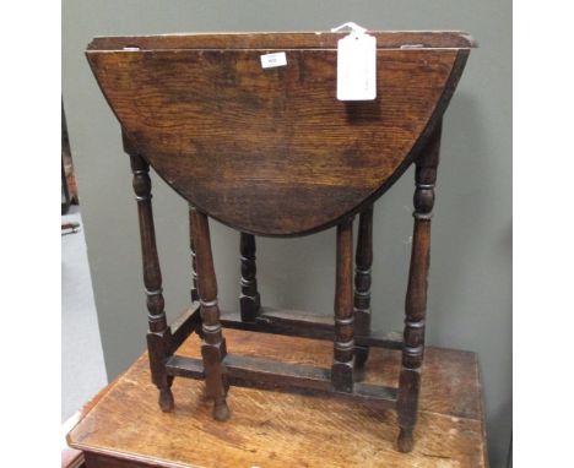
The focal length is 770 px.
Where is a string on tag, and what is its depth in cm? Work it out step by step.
Position in the image: (351, 27)
Endpoints: (331, 28), (366, 30)
Apparent span = sqrt((366 - 331)**2 + (30 - 28)**2) = 35 px
True span ~ 5.2 cm
Depth = focal length * true span / apparent span = 770 * 5.2 / 35 = 114.4 cm
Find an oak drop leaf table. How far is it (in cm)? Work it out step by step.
Position in the image: (281, 190)
Endpoints: (252, 36), (325, 411)
Apparent span = sqrt((325 - 252)**2 + (411 - 36)**2) = 382 px
True span ~ 63.8 cm
Depth = focal length * true span / apparent span = 770 * 63.8 / 382 = 128.6 cm
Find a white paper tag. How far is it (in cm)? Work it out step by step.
Position in the image: (357, 67)
Endpoints: (356, 99), (358, 33)
Apparent span = sqrt((358 - 356)**2 + (99 - 33)**2) = 66 px
True span ~ 10.1 cm
Depth = focal length * true span / apparent span = 770 * 10.1 / 66 = 117.8 cm
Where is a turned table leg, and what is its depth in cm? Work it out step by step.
Position in the image: (417, 292)
Endpoints: (405, 451), (439, 125)
Apparent span = sqrt((439 - 405)**2 + (451 - 125)**2) = 328 px
True span ~ 57.1 cm
Depth = focal length * true span / apparent span = 770 * 57.1 / 328 = 134.0 cm
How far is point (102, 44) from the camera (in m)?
1.292
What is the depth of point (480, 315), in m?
1.725
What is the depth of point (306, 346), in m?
1.767
